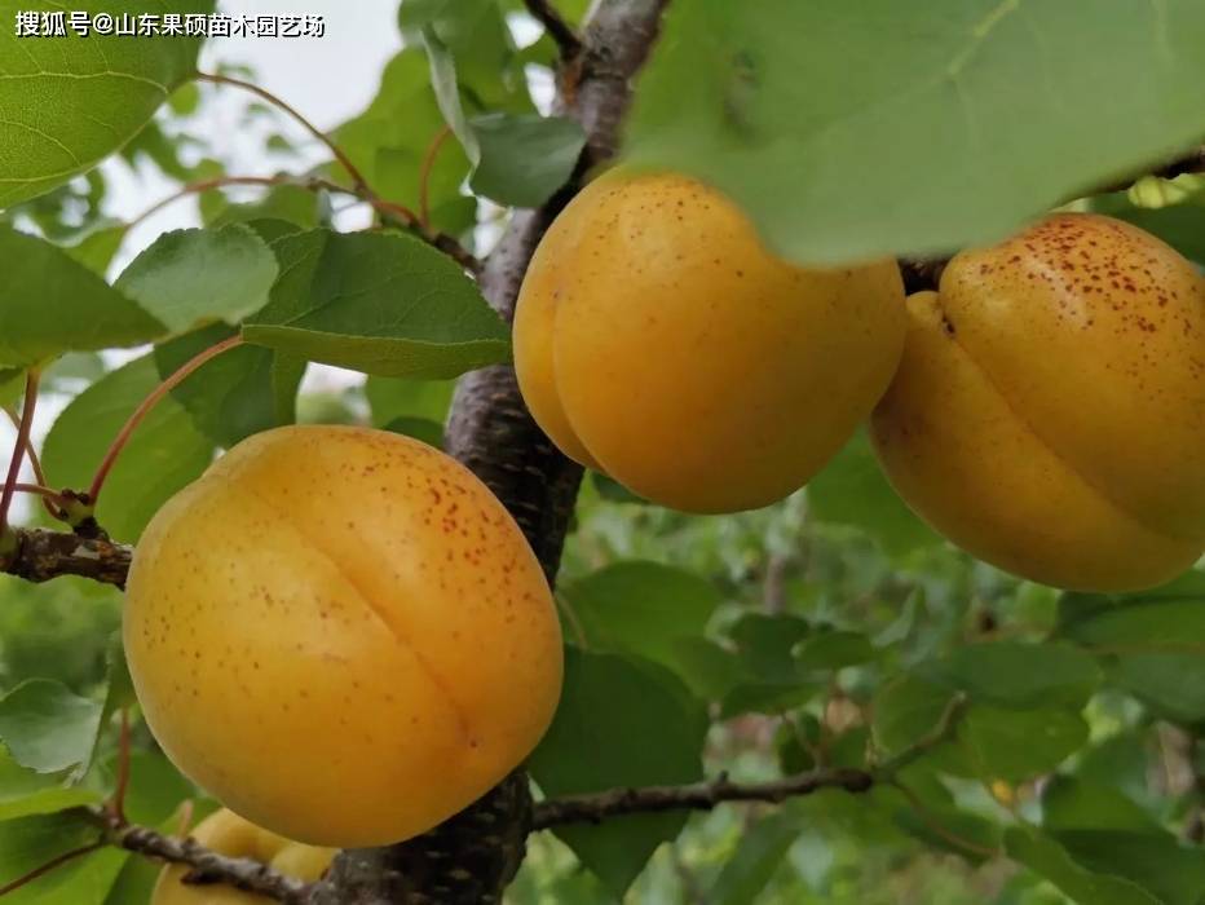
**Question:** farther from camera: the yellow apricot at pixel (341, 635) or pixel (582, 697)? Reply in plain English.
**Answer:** In terms of distance to the camera, between the yellow apricot at pixel (341, 635) and pixel (582, 697) the larger belongs to pixel (582, 697).

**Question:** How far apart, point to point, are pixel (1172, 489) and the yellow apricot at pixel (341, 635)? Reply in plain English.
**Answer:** The distance from pixel (1172, 489) to the yellow apricot at pixel (341, 635) is 4.2 inches.

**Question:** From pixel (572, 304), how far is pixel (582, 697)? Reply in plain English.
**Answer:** The estimated distance from pixel (582, 697) to pixel (572, 304) is 3.7 inches.

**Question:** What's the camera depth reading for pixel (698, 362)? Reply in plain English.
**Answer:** The range from the camera to pixel (698, 362) is 8.6 inches.

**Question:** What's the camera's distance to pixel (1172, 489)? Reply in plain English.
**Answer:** In this image, the depth of pixel (1172, 489) is roughly 9.1 inches.

